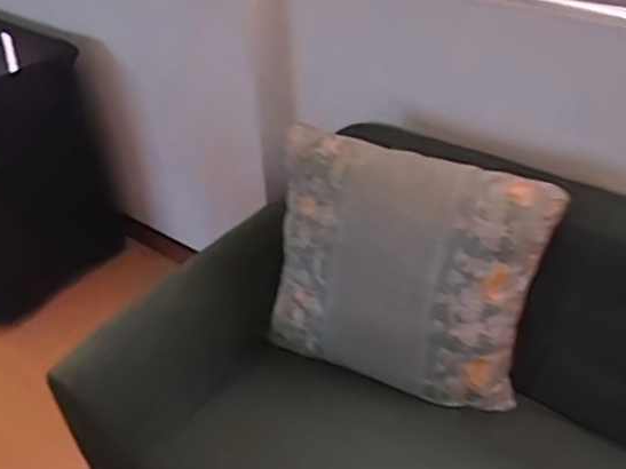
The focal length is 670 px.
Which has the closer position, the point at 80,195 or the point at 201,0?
the point at 201,0

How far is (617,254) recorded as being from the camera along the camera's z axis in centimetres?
112.4

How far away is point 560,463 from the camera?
3.698 feet

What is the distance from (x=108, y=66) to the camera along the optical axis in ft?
6.199

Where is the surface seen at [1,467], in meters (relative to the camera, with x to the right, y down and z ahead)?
(-0.767, 0.575, 1.690)

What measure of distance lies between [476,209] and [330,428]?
1.460ft

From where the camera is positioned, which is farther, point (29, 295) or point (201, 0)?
point (29, 295)

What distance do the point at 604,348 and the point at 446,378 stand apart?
0.294 m

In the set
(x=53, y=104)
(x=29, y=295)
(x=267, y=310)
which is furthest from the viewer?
(x=29, y=295)

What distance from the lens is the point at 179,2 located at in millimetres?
1640

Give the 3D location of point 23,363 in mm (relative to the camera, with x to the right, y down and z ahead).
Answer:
(-853, 380, 2017)

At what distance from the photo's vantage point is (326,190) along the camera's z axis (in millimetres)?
1202

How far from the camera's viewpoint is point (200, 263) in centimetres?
130.0

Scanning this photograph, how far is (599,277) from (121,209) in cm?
153.2

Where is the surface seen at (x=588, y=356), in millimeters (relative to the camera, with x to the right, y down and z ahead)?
(506, 224, 1203)

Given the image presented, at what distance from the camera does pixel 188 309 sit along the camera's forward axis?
4.152 feet

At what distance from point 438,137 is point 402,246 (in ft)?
1.232

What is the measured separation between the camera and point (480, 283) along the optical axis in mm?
1108

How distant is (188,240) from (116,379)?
1103 millimetres

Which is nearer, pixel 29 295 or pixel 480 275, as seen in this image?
pixel 480 275

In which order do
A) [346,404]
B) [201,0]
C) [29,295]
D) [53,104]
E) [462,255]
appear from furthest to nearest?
[29,295] → [53,104] → [201,0] → [346,404] → [462,255]

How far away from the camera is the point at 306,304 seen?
1.275m

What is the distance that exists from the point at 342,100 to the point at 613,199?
2.189 feet
